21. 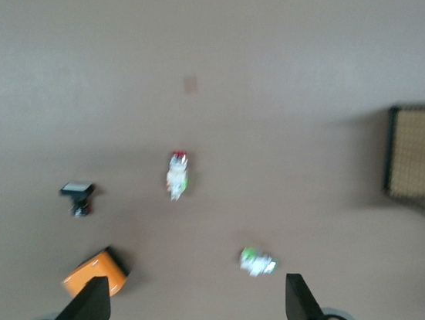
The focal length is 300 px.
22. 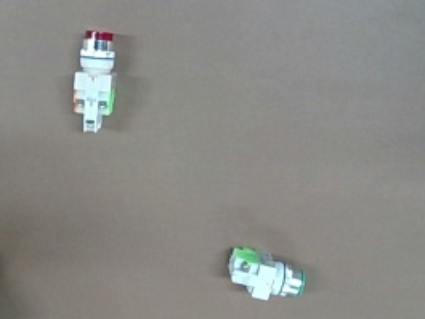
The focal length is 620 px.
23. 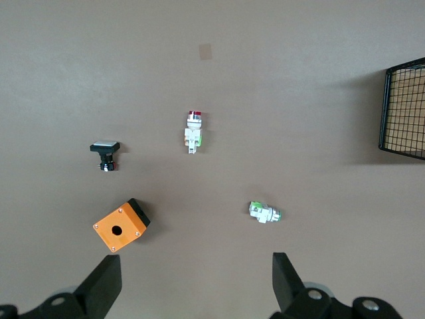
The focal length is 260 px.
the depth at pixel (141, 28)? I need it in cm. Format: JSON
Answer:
{"estimate_cm": 50.2}
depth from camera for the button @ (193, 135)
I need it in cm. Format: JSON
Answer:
{"estimate_cm": 50.2}
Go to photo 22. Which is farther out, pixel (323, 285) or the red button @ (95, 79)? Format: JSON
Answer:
{"estimate": "pixel (323, 285)"}
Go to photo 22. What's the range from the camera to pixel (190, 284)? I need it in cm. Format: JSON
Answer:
{"estimate_cm": 57.5}
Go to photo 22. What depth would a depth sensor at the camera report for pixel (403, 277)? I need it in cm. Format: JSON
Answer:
{"estimate_cm": 58.1}
